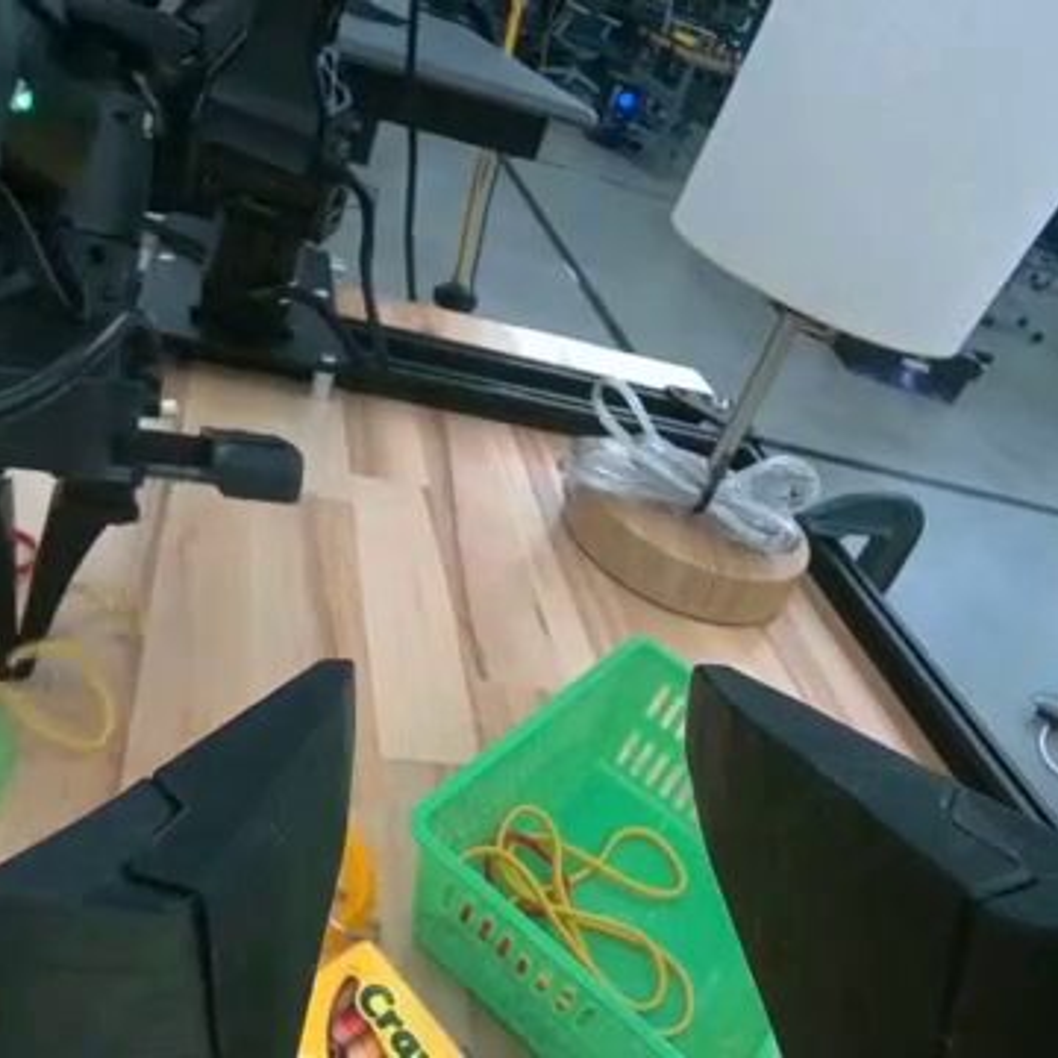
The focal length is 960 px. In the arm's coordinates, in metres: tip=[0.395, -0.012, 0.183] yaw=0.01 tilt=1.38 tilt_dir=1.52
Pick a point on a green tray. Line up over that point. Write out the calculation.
Green tray: at (592, 762)
Where the gripper would land: below the picture
Gap right in the picture: about 0.102 m
Gap up in the picture: about 0.195 m
Picture right, in the arm's axes = (cos(yaw), sin(yaw)) = (cos(0.01), sin(0.01)) = (1.000, 0.010)
Picture up, in the arm's axes = (-sin(yaw), cos(yaw)) = (-0.010, 1.000)
Move = gap right * picture right + gap up * picture up = 0.102 * (1.000, 0.010) + 0.195 * (-0.010, 1.000) = (0.100, 0.196) m
Goal = tip + move = (0.395, -0.012) + (0.100, 0.196) = (0.495, 0.184) m
Distance to move = sqrt(0.100^2 + 0.196^2) = 0.220 m
Lined up before the move (within 0.02 m)? 0.220 >= 0.02, so no
